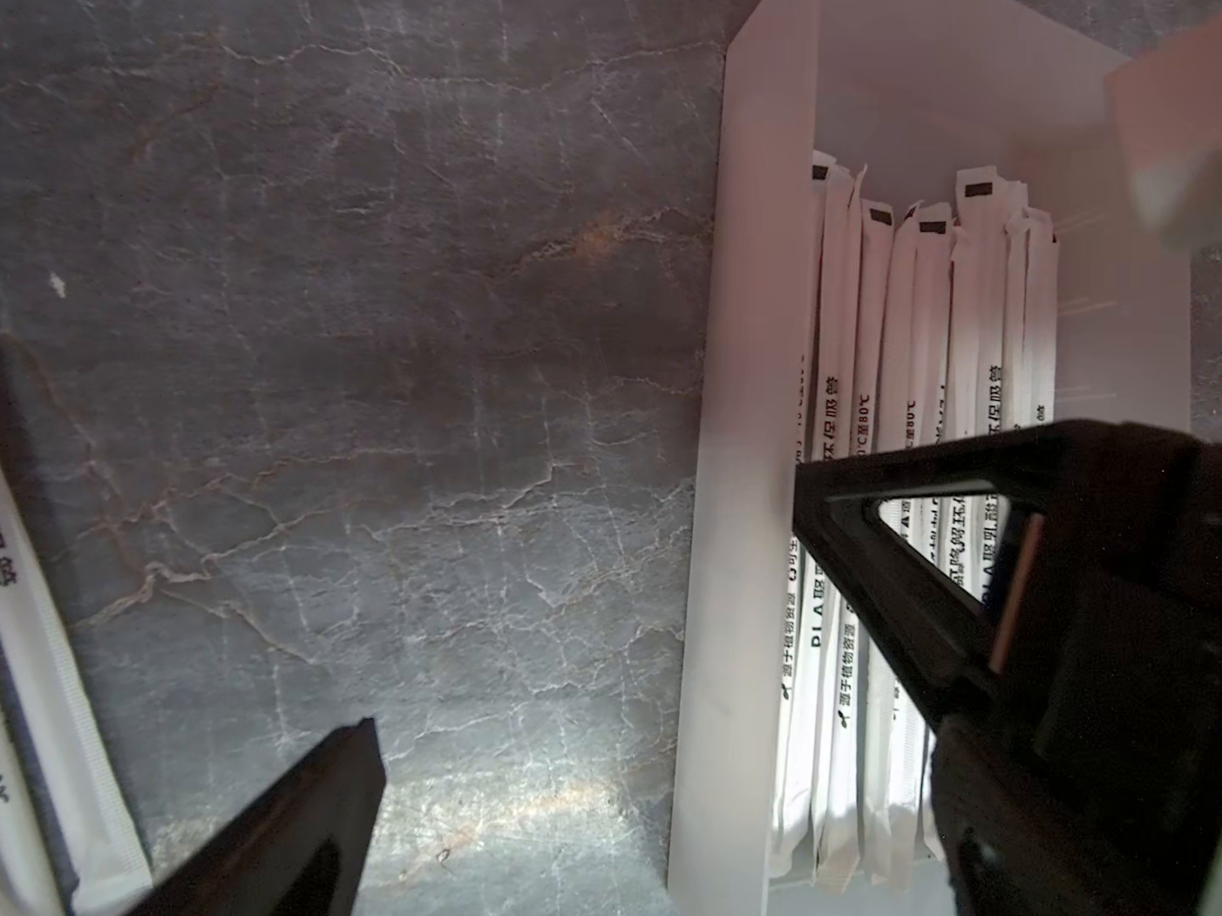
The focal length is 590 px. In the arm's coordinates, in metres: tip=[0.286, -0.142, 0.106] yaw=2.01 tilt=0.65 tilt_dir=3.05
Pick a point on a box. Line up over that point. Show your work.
Box: pixel (744, 442)
Going straight down, the gripper lands at: (540, 612)
Gap right in the image ≈ 0.056 m
Gap up in the image ≈ 0.050 m
Image right, in the arm's axes = (cos(yaw), sin(yaw)) = (cos(2.01), sin(2.01)) = (-0.425, 0.905)
Image up, in the arm's axes = (-sin(yaw), cos(yaw)) = (-0.905, -0.425)
Move = gap right * image right + gap up * image up = 0.056 * (-0.425, 0.905) + 0.050 * (-0.905, -0.425) = (-0.069, 0.029) m
New position = tip + move = (0.286, -0.142) + (-0.069, 0.029) = (0.217, -0.113) m
Length of the move = sqrt((-0.069)^2 + 0.029^2) = 0.075 m
Lined up already (within 0.02 m)? 0.075 >= 0.02, so no
